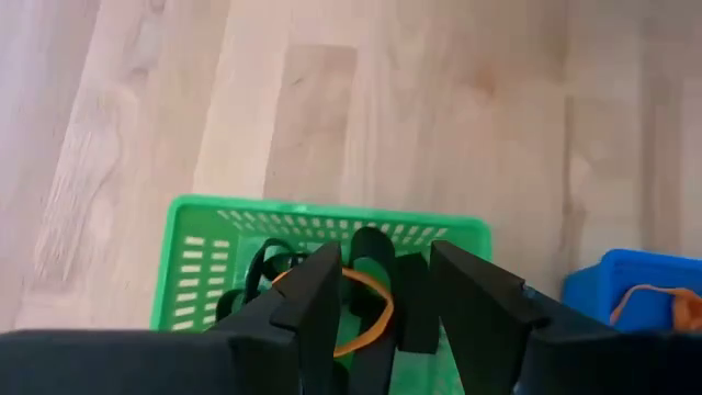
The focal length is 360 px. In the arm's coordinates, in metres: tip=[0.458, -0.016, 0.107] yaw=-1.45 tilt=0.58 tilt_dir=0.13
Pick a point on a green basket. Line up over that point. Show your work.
Green basket: at (221, 228)
Going straight down, the gripper lands at: (376, 270)
Offset right in the picture ≈ -0.084 m
Offset up in the picture ≈ 0.023 m
Picture right, in the arm's axes = (cos(yaw), sin(yaw)) = (cos(-1.45), sin(-1.45)) = (0.121, -0.993)
Picture up, in the arm's axes = (-sin(yaw), cos(yaw)) = (0.993, 0.121)
Move = offset right × picture right + offset up × picture up = -0.084 × (0.121, -0.993) + 0.023 × (0.993, 0.121) = (0.013, 0.086) m
New position = tip + move = (0.458, -0.016) + (0.013, 0.086) = (0.471, 0.070) m
Distance to move = √(0.013² + 0.086²) = 0.087 m
Lined up before moving (within 0.02 m)? 0.087 ≥ 0.02, so no
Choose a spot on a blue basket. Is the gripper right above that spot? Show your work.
Blue basket: at (596, 285)
Going straight down, the gripper lands at: (376, 270)
Offset right in the picture ≈ 0.101 m
Offset up in the picture ≈ -0.008 m
Picture right, in the arm's axes = (cos(yaw), sin(yaw)) = (cos(-1.45), sin(-1.45)) = (0.121, -0.993)
Picture up, in the arm's axes = (-sin(yaw), cos(yaw)) = (0.993, 0.121)
Move = offset right × picture right + offset up × picture up = 0.101 × (0.121, -0.993) + (-0.008) × (0.993, 0.121) = (0.004, -0.101) m
New position = tip + move = (0.458, -0.016) + (0.004, -0.101) = (0.462, -0.117) m
Distance to move = √(0.004² + (-0.101)²) = 0.101 m
Lined up (within 0.02 m)? 0.101 ≥ 0.02, so no
